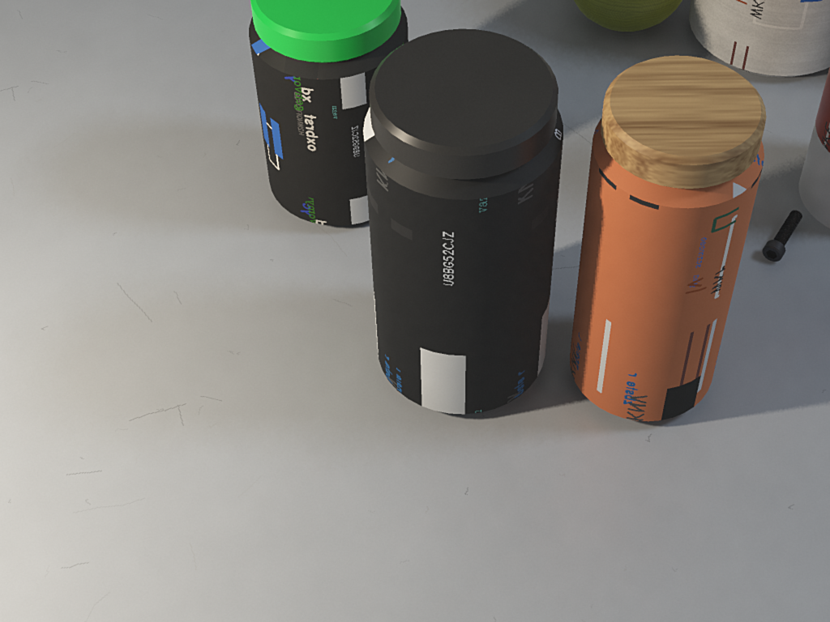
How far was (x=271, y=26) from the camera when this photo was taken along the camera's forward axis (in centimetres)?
57.1

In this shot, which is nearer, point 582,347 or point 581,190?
point 582,347

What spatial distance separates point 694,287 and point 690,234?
1.16 inches

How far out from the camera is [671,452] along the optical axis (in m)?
0.569

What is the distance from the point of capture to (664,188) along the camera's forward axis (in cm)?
47.6

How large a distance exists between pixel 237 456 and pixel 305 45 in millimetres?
169

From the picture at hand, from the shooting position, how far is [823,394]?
58.6 centimetres

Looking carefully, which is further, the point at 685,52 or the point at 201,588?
the point at 685,52

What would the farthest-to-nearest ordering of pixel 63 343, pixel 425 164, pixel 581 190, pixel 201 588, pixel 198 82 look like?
pixel 198 82
pixel 581 190
pixel 63 343
pixel 201 588
pixel 425 164

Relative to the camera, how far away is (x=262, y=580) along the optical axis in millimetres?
535

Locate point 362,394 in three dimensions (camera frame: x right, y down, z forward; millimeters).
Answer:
(-22, 35, 590)

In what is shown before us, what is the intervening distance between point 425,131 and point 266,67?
0.139 m

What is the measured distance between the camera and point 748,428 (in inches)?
22.65

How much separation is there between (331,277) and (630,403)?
0.151 meters

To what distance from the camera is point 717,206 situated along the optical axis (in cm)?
47.8

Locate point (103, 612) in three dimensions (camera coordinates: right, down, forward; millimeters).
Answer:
(-117, 114, 527)

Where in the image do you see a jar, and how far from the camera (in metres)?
(664, 233), 0.486 metres

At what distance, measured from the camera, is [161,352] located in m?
0.607
